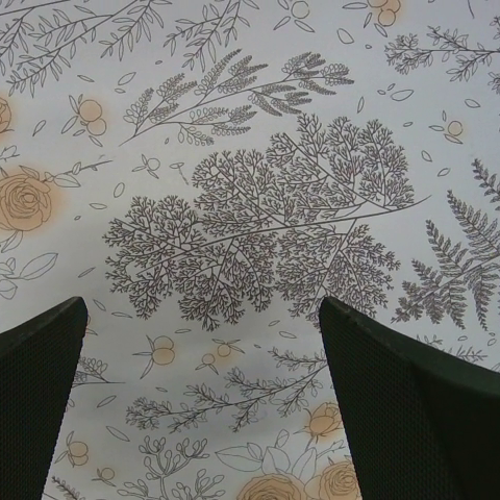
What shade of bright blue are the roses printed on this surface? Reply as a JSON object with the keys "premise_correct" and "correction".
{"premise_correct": false, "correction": "The printed roses are not blue; they are a soft orange or peach colour."}
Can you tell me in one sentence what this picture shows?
It shows a pale surface printed with dark line drawings of leafy sprigs and ferns, along with peach-orange roses and berries, with two dark gripper fingers reaching in from the lower corners.
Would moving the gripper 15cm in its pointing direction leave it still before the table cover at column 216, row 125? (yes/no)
no
